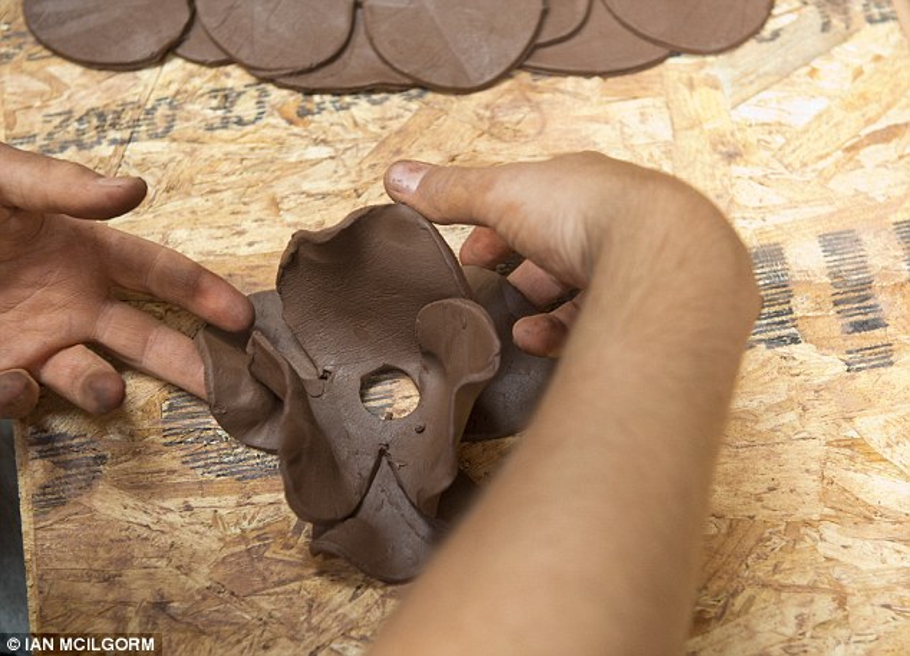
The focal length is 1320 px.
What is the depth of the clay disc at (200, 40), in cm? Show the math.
Edges: (193, 13), (229, 64)
Physical size ≈ 2.8 cm
Size in the image = √((229 − 193)² + (64 − 13)²) = 62 px
Depth = focal length × physical size / size in the image = 1320 × 2.8 / 62 = 59.6 cm
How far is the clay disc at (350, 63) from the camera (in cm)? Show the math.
Edges: (275, 82), (413, 82)
Physical size ≈ 6.2 cm
Size in the image = 413 − 275 = 138 px
Depth = focal length × physical size / size in the image = 1320 × 6.2 / 138 = 59.3 cm
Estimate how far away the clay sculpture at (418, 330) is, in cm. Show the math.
Edges: (506, 280), (288, 505)
Physical size ≈ 11.8 cm
Size in the image = √((506 − 288)² + (505 − 280)²) = 313 px
Depth = focal length × physical size / size in the image = 1320 × 11.8 / 313 = 49.8 cm
